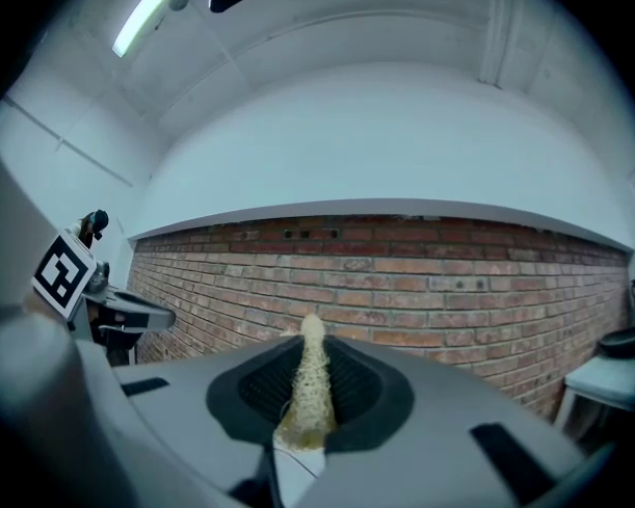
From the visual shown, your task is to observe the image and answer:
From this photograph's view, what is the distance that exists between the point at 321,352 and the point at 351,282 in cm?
43.1

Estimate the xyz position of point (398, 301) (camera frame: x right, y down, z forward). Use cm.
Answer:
(25.9, 15.2, 45.7)

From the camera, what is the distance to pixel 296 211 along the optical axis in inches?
22.09

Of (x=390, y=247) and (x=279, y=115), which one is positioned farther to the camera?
(x=279, y=115)

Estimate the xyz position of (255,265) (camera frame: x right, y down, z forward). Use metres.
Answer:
(-0.267, 0.049, 0.645)

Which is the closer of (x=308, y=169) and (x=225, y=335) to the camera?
(x=308, y=169)

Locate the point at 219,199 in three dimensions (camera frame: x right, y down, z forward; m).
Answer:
(-0.454, -0.254, 0.642)

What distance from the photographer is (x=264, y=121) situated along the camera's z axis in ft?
2.56

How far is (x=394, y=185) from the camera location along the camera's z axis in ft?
1.41

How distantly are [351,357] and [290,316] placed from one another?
50.4 centimetres

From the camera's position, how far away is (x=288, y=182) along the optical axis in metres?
0.54

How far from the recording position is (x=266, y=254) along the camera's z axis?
0.65 meters

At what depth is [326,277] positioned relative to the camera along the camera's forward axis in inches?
21.43

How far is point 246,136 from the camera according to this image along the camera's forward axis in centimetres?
77.1

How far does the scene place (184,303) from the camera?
2.329 feet

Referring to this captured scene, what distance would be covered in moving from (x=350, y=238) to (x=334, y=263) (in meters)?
0.11

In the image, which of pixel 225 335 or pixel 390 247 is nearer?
pixel 390 247

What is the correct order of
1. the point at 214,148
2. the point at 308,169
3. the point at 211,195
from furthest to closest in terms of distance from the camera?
the point at 214,148, the point at 211,195, the point at 308,169

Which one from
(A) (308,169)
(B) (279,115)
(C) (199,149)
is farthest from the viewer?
(C) (199,149)

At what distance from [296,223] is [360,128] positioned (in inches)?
19.19

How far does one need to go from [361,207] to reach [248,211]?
0.43 m

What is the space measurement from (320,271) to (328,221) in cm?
19.9

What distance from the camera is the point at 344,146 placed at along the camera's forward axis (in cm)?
52.7
